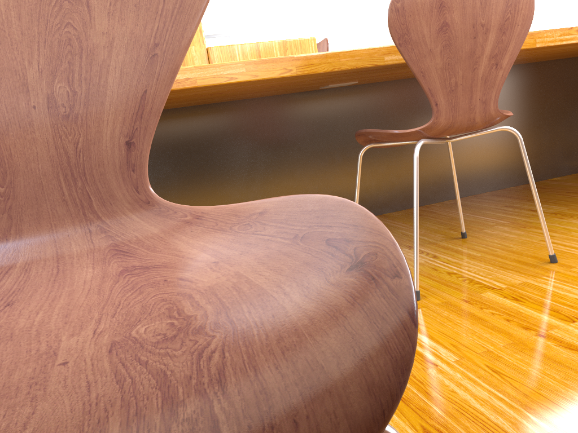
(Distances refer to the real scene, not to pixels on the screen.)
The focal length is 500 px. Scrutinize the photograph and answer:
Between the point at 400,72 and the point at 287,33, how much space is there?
545 cm

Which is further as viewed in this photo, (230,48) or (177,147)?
(230,48)

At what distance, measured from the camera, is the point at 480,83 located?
1.18 m

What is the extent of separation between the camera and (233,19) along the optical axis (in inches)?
255

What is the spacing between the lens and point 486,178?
2.31 metres

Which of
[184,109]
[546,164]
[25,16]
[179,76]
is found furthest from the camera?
[546,164]

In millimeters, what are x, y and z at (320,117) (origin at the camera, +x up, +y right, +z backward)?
(400, 127, -2023)

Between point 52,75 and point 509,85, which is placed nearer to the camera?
point 52,75

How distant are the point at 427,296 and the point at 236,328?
3.46ft

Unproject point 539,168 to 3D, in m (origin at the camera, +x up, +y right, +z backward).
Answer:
(0.23, 1.20, -2.40)

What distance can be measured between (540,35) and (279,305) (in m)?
1.52

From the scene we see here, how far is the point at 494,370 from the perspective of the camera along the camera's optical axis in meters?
0.83

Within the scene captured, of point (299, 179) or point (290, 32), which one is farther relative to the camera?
point (290, 32)

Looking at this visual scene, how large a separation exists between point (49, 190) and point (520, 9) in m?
1.16

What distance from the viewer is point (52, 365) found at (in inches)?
8.1

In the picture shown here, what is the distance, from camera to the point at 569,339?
0.90m

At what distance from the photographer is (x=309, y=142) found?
2.02 metres

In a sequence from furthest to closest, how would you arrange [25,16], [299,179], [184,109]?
[299,179] > [184,109] > [25,16]

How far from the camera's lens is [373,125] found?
2.10 m

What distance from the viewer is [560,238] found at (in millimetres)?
1483

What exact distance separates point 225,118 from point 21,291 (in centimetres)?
163

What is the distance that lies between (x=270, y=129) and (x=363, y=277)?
1804mm

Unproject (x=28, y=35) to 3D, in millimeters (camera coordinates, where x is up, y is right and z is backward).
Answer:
(139, -200, -384)
